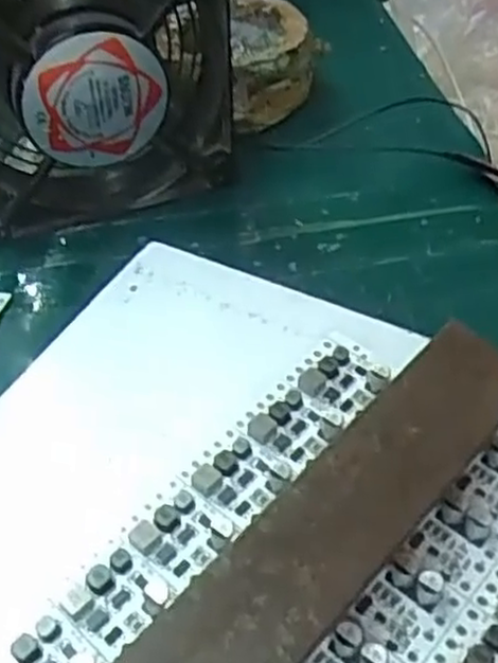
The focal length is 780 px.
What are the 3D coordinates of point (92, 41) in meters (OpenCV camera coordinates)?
(-0.060, -0.112, 0.298)

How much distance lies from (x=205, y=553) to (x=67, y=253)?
0.17m

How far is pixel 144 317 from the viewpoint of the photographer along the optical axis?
0.28 meters

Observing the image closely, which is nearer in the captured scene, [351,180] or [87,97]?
[87,97]

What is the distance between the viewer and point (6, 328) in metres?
0.32

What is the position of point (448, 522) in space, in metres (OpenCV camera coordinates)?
(0.054, 0.052, 0.216)

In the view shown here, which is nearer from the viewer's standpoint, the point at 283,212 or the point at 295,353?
the point at 295,353

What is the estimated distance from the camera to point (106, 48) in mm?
304

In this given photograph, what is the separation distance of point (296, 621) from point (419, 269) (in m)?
0.19

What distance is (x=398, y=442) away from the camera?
209 mm

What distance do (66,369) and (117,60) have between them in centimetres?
13.3

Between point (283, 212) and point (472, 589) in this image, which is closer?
point (472, 589)

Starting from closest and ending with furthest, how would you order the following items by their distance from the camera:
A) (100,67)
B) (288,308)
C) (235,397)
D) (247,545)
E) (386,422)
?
(247,545) < (386,422) < (235,397) < (288,308) < (100,67)

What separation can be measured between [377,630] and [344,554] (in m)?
0.02

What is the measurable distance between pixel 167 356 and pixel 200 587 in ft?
0.32

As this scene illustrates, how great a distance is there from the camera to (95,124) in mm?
329

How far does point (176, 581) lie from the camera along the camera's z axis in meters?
0.20

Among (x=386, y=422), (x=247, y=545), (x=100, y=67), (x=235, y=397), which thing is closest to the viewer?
(x=247, y=545)

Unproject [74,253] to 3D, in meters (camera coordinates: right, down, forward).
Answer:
(-0.077, -0.034, 0.344)

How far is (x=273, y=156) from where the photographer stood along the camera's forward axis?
1.247 feet

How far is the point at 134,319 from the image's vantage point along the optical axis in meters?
0.27

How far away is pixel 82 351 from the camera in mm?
263

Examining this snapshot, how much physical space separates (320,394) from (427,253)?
0.12 m
